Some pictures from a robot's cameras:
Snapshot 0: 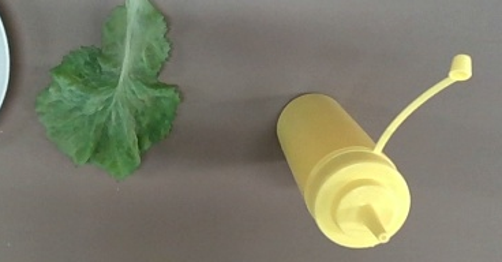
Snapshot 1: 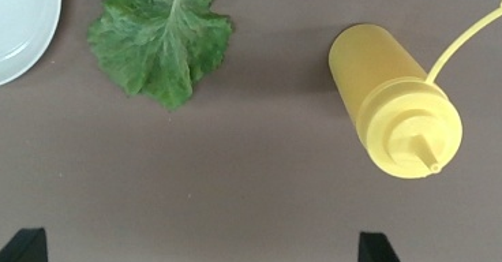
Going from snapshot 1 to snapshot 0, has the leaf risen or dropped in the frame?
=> dropped
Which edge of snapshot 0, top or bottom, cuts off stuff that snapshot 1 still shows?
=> bottom
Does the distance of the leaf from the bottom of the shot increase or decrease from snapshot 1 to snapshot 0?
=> decrease
